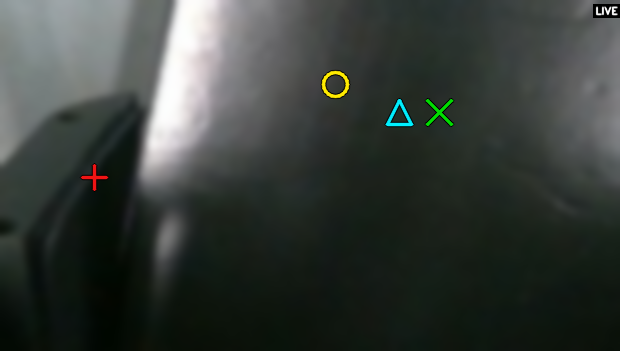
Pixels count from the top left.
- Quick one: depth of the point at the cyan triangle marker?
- Roughly 6.4 cm
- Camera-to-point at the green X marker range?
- Roughly 6.4 cm
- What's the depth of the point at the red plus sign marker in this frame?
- Roughly 7.6 cm
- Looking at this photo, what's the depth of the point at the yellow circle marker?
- Roughly 6.4 cm
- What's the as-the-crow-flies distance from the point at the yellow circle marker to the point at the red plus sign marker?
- Roughly 2.7 cm
